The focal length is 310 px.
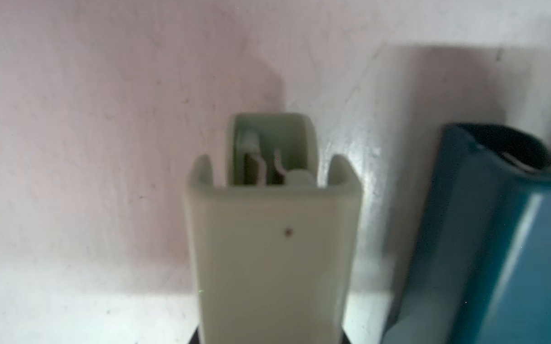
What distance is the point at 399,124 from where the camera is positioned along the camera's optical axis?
8.4cm

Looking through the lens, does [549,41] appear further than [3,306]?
No

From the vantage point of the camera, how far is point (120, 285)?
104mm

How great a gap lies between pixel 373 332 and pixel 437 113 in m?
0.08

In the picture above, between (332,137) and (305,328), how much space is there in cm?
4.5

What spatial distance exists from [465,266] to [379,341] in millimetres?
59

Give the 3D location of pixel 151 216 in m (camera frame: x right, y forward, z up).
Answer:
(-0.038, 0.093, -0.012)

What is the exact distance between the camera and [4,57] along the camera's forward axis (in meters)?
0.07

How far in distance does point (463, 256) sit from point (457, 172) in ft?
0.06

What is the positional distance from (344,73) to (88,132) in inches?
2.78

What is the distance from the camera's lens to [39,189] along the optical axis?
8.8cm

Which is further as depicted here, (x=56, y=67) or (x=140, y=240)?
(x=140, y=240)

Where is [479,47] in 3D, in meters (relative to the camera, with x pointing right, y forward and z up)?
(0.050, 0.075, 0.029)

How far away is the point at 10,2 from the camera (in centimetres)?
6.8

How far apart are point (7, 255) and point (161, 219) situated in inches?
2.04

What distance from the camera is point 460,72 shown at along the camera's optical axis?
78 mm

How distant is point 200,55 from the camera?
0.07 metres

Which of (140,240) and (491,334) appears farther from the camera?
(140,240)

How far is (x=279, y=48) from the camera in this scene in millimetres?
74

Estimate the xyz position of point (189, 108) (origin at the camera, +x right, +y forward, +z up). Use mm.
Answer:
(-23, 80, 16)

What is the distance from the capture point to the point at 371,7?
71 mm
